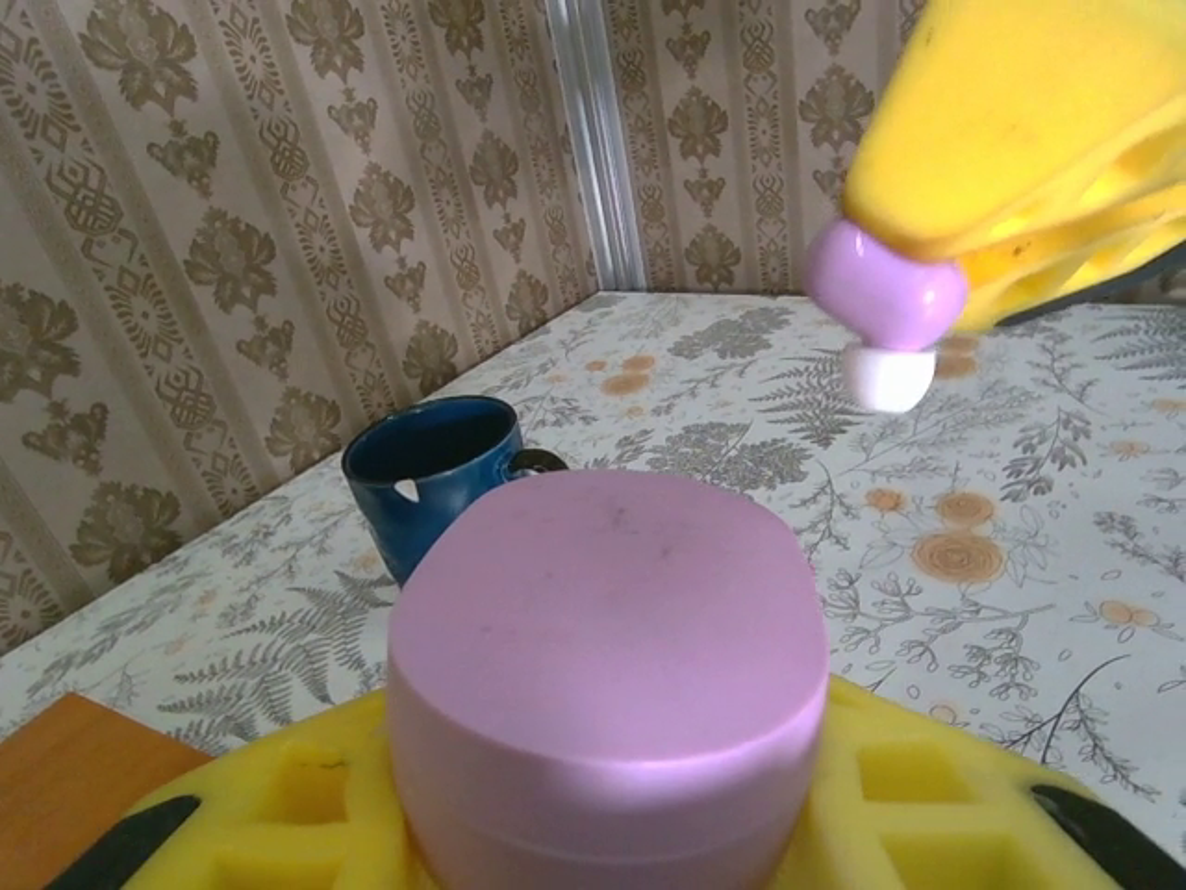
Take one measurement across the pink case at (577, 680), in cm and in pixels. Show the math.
Physical span ≈ 3.4 cm
Edges: (390, 680), (825, 680)
Span in pixels = 825 − 390 = 435 px
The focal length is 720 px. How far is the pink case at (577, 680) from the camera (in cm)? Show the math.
Depth = focal length × physical span ÷ span in pixels = 720 × 3.4 ÷ 435 = 5.6 cm
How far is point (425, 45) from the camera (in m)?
0.612
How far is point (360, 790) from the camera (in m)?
0.061
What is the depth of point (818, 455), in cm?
44.0
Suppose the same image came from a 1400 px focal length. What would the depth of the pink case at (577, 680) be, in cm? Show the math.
Depth = focal length × physical span ÷ span in pixels = 1400 × 3.4 ÷ 435 = 10.9 cm
